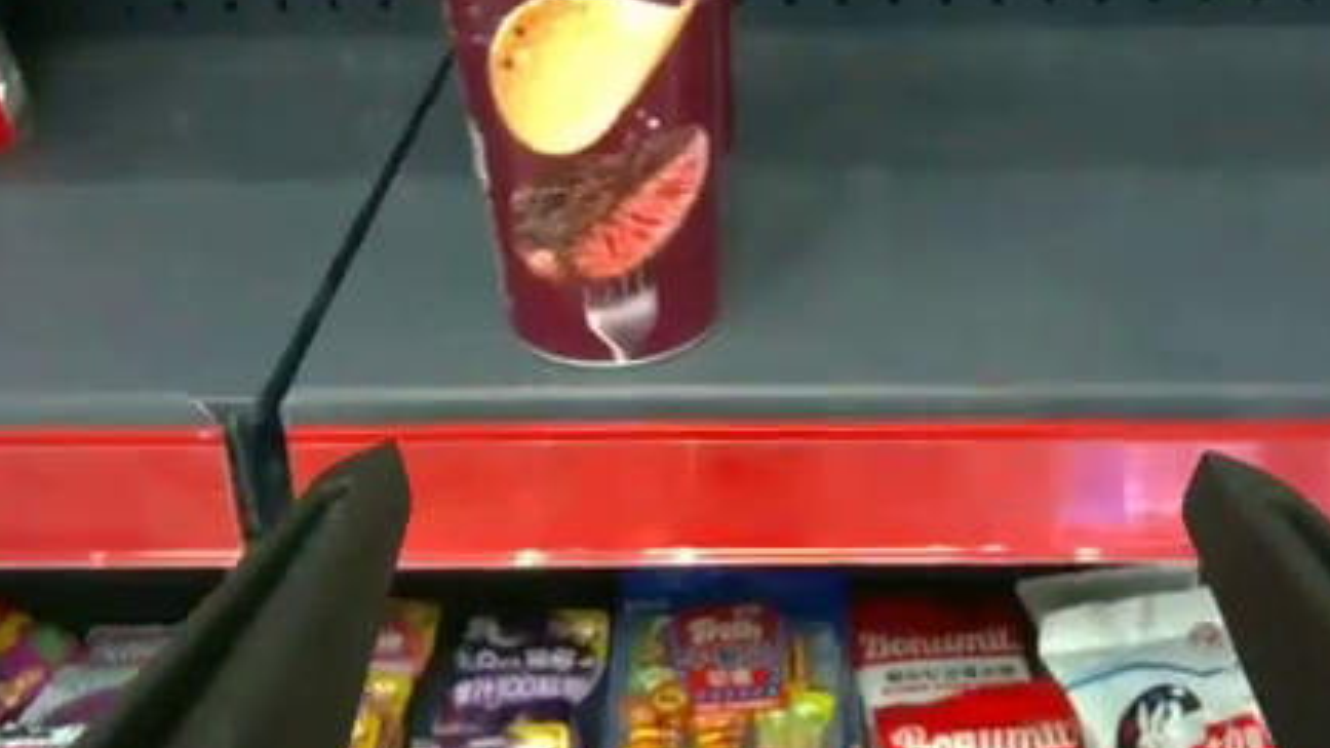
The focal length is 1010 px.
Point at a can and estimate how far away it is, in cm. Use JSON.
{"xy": [583, 32], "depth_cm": 22.6}
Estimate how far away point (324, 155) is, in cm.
39.2
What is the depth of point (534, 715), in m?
0.666
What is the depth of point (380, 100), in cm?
42.9
